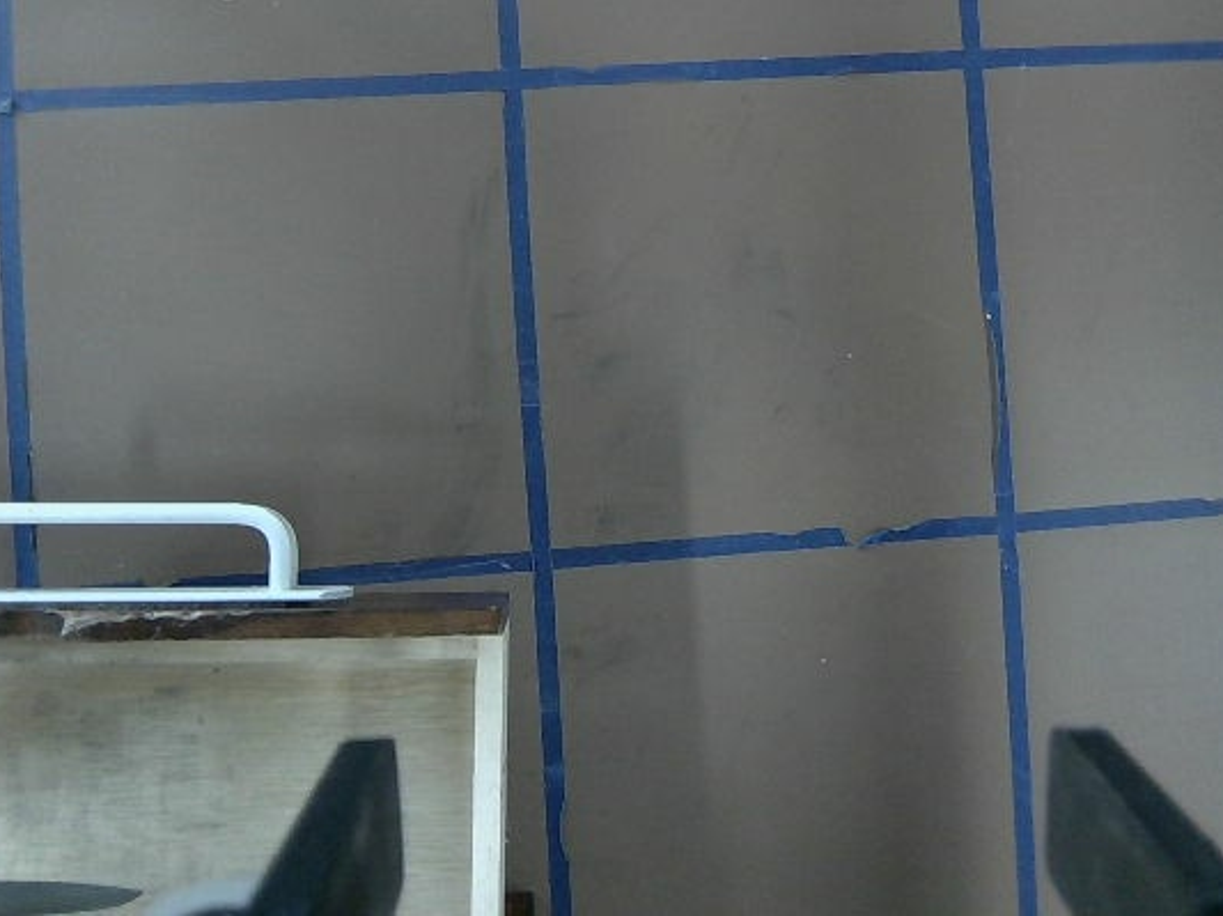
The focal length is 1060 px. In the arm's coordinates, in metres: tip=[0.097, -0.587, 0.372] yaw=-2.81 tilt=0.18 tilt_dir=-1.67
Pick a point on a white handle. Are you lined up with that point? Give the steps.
White handle: at (251, 515)
Where the gripper would land: (608, 533)
Offset right in the picture ~ -0.131 m
Offset up in the picture ~ 0.022 m
Picture right, in the arm's axes = (cos(yaw), sin(yaw)) = (cos(-2.81), sin(-2.81)) = (-0.946, -0.326)
Picture up, in the arm's axes = (-sin(yaw), cos(yaw)) = (0.326, -0.946)
Move = offset right * picture right + offset up * picture up = -0.131 * (-0.946, -0.326) + 0.022 * (0.326, -0.946) = (0.131, 0.022) m
New position = tip + move = (0.097, -0.587) + (0.131, 0.022) = (0.228, -0.565) m
Length of the move = sqrt(0.131**2 + 0.022**2) = 0.133 m
Lined up (within 0.02 m)? 0.133 >= 0.02, so no
